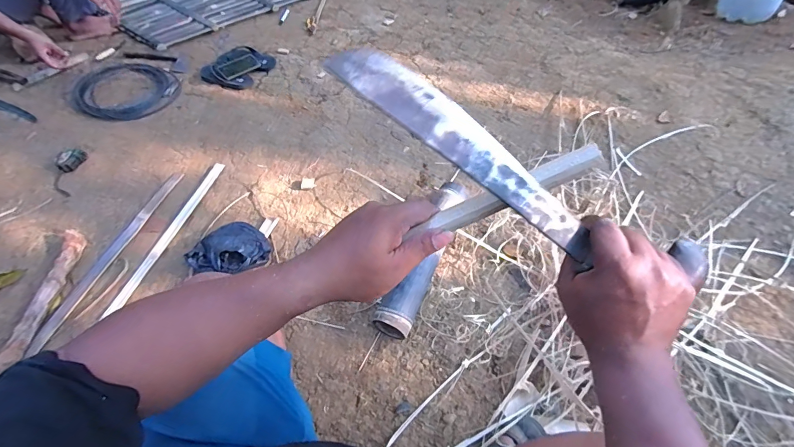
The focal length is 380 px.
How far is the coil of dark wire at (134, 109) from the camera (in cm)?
150.5
